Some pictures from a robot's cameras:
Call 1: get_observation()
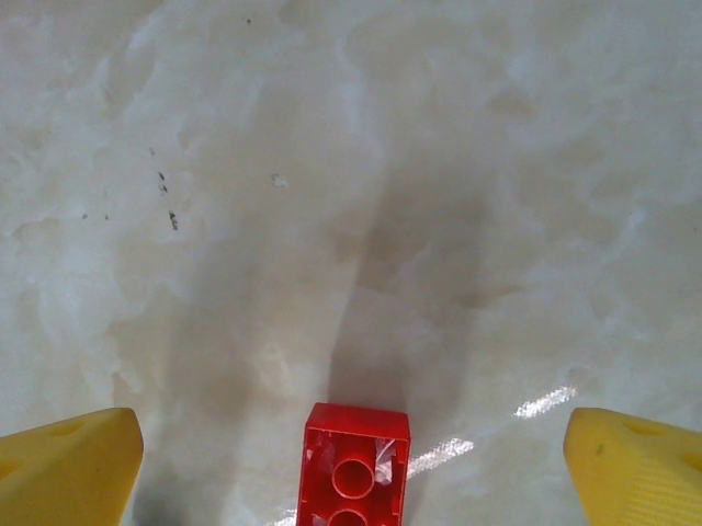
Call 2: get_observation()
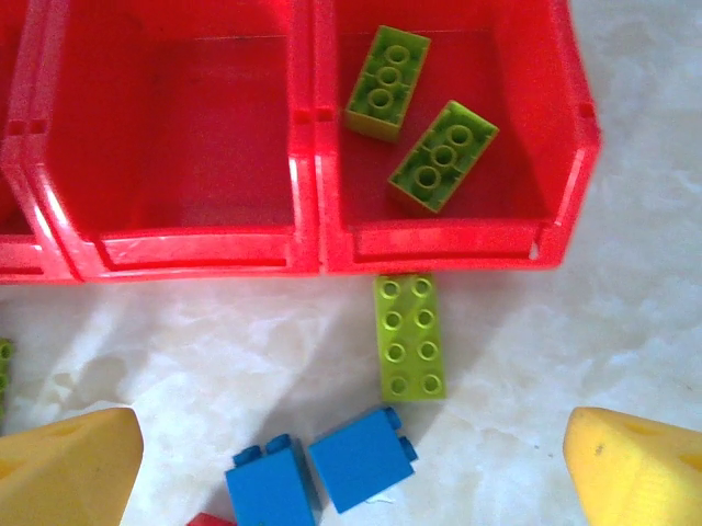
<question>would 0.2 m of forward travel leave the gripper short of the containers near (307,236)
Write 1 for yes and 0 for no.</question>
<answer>0</answer>
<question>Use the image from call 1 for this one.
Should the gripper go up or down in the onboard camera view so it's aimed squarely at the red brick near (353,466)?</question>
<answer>down</answer>
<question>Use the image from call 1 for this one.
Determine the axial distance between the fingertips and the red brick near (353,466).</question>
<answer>0.027 m</answer>
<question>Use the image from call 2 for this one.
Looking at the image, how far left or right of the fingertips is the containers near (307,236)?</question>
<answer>0.020 m to the left</answer>
